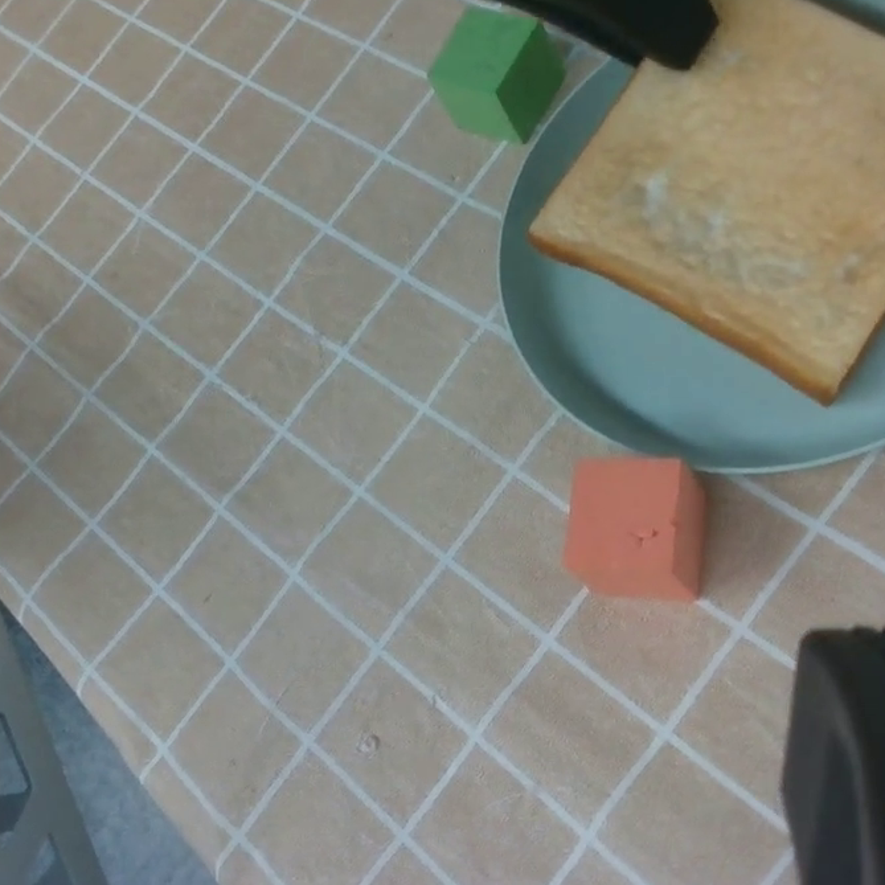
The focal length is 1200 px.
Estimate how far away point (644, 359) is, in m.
0.42
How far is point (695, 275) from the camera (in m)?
0.39
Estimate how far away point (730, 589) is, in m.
0.38
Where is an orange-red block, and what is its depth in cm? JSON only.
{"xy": [635, 528], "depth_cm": 36.4}
